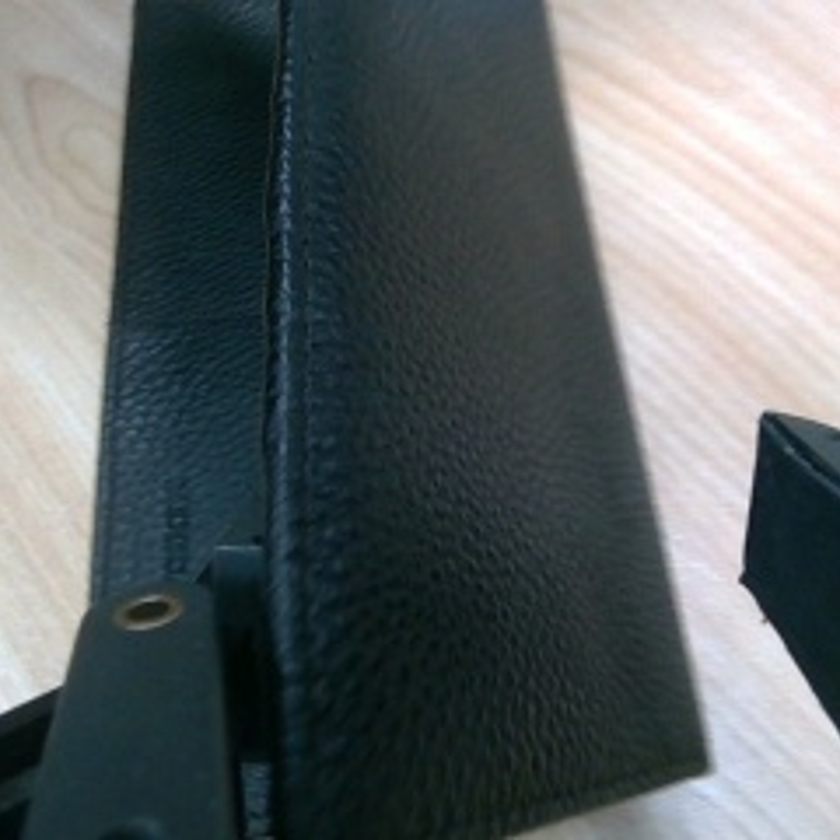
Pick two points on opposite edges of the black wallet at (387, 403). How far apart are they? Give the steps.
Actual span ≈ 10.2 cm
Opposite edges: (104, 465), (613, 354)
Apparent span = √((613 - 104)² + (465 - 354)²) = 521 px
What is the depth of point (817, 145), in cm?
19.9
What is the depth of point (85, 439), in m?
0.147
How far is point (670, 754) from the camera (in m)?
0.112
